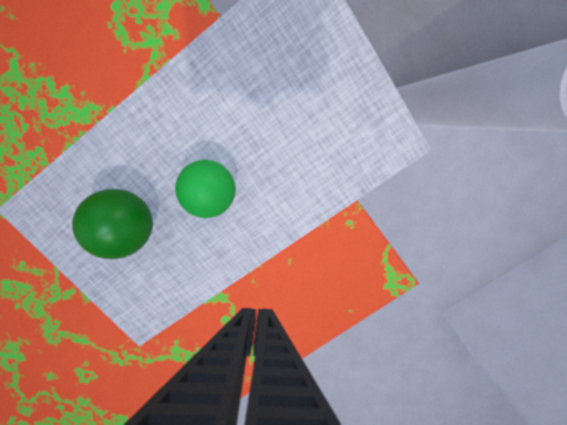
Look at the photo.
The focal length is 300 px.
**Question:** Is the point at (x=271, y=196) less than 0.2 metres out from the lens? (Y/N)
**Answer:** N

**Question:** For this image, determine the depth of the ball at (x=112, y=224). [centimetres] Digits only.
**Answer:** 25.8

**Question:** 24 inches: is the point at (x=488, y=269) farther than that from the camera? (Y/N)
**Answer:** Y

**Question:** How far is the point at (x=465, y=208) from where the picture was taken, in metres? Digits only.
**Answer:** 1.223

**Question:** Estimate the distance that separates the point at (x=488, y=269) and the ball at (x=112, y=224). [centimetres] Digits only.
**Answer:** 148.2

